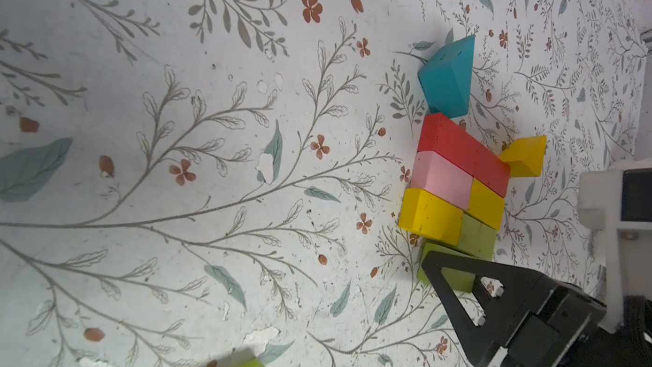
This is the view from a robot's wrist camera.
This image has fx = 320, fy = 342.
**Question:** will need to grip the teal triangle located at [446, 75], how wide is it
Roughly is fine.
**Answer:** I'd put it at 4 centimeters.

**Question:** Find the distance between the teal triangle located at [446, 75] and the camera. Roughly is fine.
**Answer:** About 23 centimeters.

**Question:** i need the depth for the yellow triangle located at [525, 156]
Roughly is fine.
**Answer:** The camera is 30 centimeters from the yellow triangle located at [525, 156].

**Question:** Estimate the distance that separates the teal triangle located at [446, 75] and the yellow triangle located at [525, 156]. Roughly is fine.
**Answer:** Straight line: 13 centimeters.

